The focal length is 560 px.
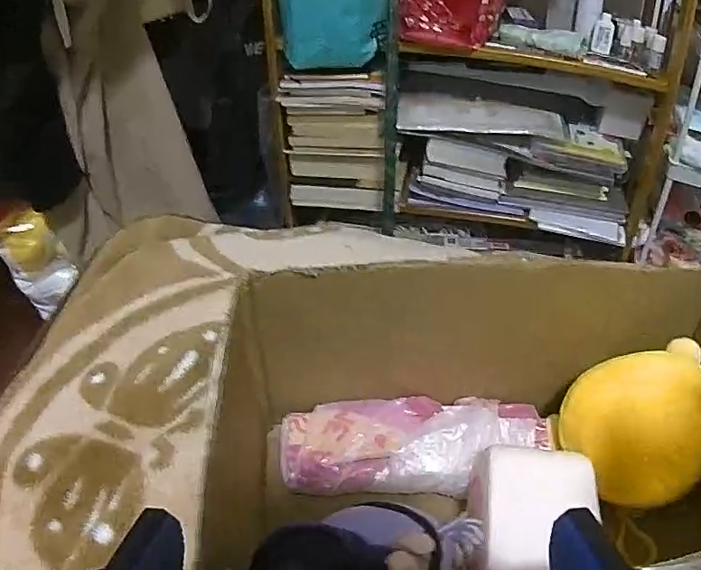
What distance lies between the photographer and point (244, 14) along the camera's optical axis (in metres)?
0.95

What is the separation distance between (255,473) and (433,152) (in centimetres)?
84.1

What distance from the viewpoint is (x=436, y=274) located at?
24.2 centimetres

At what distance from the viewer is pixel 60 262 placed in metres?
0.96

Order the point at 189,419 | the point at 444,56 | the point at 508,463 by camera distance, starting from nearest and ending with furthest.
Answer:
the point at 508,463, the point at 189,419, the point at 444,56

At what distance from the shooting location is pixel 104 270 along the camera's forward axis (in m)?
0.55

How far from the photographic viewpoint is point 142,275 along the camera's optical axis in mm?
444

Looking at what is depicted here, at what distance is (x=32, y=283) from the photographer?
97.6cm

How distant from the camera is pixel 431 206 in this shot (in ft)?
3.41

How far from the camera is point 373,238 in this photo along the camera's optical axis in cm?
47.6

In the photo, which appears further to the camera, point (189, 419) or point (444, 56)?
point (444, 56)

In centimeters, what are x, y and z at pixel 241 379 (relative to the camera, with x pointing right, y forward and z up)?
(-4.4, 22.2, -3.8)

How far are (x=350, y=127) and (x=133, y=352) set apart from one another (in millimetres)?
667

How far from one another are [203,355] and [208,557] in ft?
0.75

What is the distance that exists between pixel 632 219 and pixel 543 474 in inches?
35.36

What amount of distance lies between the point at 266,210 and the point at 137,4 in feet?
1.69

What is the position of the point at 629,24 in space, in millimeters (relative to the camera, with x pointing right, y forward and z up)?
(482, 828, 482)

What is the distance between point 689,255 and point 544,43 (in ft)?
1.71

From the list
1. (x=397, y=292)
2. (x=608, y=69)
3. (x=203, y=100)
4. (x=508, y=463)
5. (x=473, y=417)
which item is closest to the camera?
(x=508, y=463)

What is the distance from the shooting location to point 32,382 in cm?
36.5

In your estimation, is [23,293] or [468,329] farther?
[23,293]

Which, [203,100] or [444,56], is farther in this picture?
[203,100]

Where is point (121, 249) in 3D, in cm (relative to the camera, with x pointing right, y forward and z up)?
(-24.6, 56.8, 4.4)
